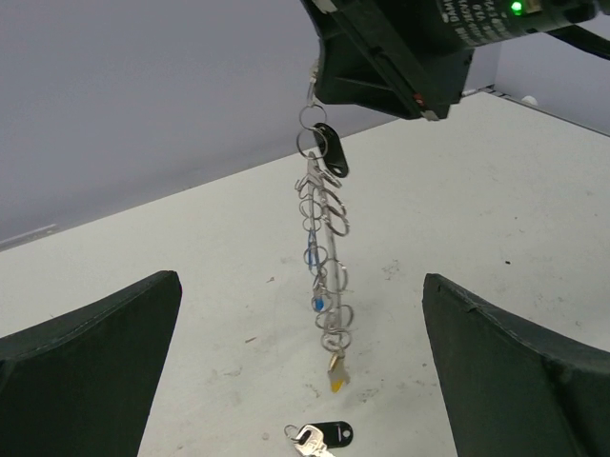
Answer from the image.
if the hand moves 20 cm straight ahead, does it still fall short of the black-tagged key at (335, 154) No
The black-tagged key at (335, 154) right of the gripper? Yes
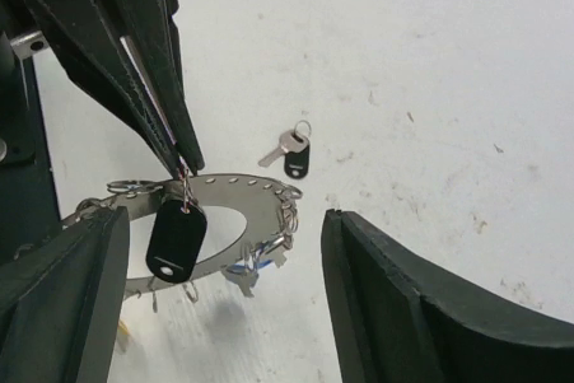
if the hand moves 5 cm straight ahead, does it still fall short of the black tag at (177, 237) No
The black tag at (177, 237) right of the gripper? No
